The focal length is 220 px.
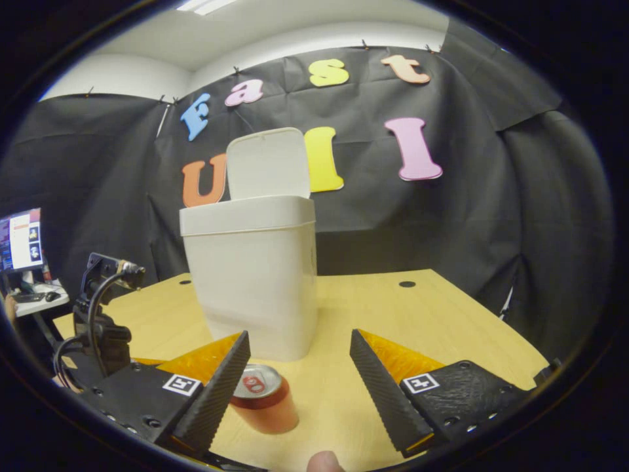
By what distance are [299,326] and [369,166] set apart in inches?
25.57

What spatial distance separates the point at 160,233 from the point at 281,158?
966 mm

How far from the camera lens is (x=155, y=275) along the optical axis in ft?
3.152

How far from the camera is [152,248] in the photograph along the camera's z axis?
0.955m

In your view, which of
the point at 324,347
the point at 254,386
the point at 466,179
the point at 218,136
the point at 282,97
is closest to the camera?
the point at 254,386

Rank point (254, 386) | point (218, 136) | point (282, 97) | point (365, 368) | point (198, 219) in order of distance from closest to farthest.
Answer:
point (365, 368), point (254, 386), point (198, 219), point (282, 97), point (218, 136)

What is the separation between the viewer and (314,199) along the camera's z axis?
0.771m

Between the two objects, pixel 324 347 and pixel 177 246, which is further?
pixel 177 246

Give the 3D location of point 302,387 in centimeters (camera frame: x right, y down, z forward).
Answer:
(-1.3, 25.3, 23.1)

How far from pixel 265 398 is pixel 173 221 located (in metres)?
1.100

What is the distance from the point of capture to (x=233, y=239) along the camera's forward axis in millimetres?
270

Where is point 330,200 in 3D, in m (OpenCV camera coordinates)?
(0.060, -0.148, 0.757)

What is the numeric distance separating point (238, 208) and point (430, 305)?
0.497 meters

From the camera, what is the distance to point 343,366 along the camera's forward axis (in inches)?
11.00

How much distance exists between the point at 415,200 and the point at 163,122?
1633 millimetres

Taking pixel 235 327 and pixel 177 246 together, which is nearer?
pixel 235 327

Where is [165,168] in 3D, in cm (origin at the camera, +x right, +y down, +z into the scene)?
(-86.3, -46.5, 93.8)

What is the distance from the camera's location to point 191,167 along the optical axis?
0.910m

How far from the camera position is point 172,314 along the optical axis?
45.2 centimetres

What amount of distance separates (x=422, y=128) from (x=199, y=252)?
0.857 m

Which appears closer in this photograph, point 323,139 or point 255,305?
point 255,305

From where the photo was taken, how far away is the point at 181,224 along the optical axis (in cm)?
28.4

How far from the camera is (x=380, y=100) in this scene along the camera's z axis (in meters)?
0.674
